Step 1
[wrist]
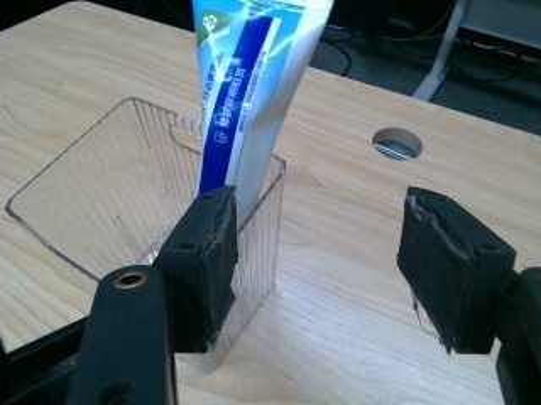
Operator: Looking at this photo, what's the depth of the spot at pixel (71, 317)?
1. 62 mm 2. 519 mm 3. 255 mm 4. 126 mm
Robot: 3
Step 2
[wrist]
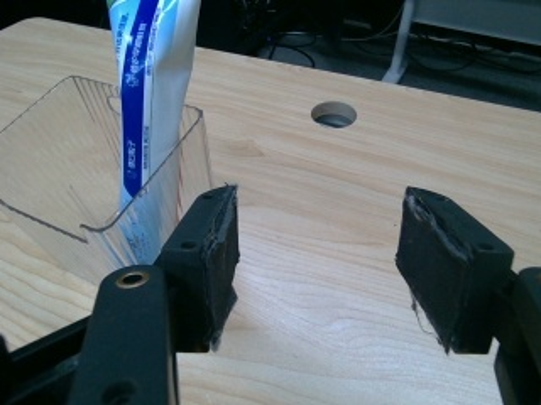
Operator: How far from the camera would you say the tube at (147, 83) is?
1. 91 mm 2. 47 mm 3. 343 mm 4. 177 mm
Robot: 4
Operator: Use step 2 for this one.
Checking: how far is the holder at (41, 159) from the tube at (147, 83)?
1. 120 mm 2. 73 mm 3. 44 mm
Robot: 1
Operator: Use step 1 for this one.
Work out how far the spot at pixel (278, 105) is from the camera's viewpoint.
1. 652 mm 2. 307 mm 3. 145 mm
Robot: 3
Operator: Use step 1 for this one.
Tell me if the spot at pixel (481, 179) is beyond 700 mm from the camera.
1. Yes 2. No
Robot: 2
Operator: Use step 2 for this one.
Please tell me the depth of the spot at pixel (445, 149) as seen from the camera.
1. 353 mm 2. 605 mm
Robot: 1
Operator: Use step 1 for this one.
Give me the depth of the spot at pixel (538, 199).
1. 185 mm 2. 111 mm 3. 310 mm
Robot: 3
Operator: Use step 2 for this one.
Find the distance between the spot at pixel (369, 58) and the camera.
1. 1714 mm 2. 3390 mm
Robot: 1
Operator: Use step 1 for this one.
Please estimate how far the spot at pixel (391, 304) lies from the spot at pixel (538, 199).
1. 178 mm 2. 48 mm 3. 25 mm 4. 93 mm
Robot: 1
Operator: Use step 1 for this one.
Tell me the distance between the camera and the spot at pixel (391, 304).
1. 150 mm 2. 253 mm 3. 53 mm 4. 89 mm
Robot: 2
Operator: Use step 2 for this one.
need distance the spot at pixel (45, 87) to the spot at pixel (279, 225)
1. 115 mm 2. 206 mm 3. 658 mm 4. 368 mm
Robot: 4
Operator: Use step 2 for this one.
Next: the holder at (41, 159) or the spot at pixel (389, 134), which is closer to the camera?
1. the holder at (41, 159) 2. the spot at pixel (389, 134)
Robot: 1
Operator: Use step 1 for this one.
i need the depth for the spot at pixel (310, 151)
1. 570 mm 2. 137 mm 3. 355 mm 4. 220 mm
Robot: 3
